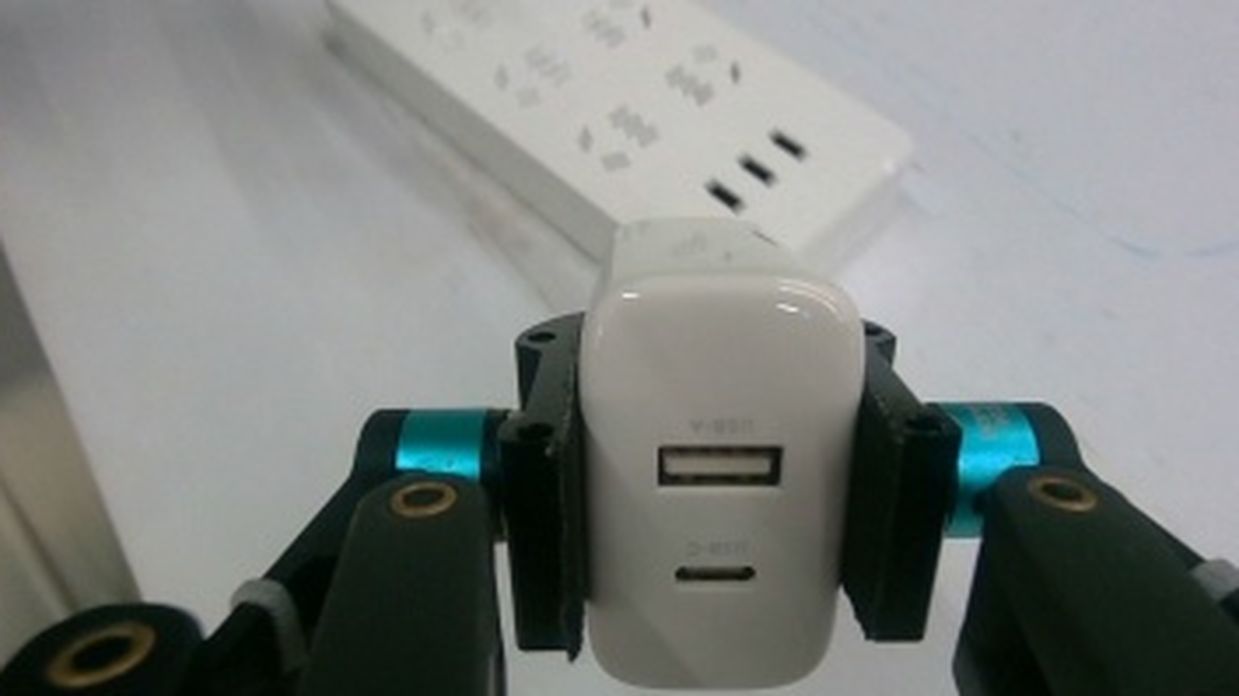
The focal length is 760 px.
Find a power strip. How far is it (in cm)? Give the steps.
Position in the image: (638, 117)
Opposite edges: (425, 116), (907, 145)
Apparent size = √((907 - 425)² + (145 - 116)²) = 483 px
Actual size ≈ 16.5 cm
Depth = focal length × actual size / apparent size = 760 × 16.5 / 483 = 26.0 cm
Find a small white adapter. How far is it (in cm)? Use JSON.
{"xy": [722, 337], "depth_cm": 8.9}
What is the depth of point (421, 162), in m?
0.277
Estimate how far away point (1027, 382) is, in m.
0.223
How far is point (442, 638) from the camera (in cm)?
5.7
